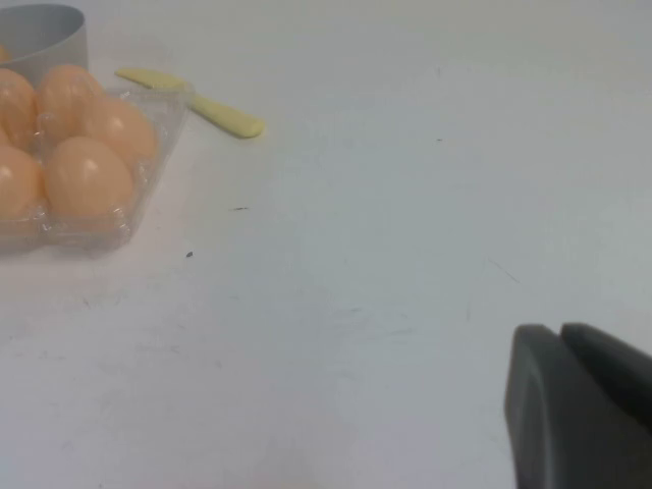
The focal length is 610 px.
Prompt: Distance from camera: which is greater, pixel (196, 15) or the egg box at (153, 153)? Tell me briefly.
Response: Pixel (196, 15), by depth.

Prompt: Which is further into the scene, pixel (290, 86) or pixel (177, 234)? Tell me briefly.
Response: Looks like pixel (290, 86).

Prompt: Which has the larger depth value, pixel (145, 292) or pixel (73, 408)? Tell me briefly.
Response: Pixel (145, 292), by depth.

Prompt: From the camera, how far is pixel (434, 49)? Answer in centimetres. Answer in a sentence.
Response: Its depth is about 50.4 cm.

Prompt: Could you estimate how far pixel (367, 210) is from the camera? Answer in centimetres. Tell me briefly.
Response: Maybe 35.3 cm.

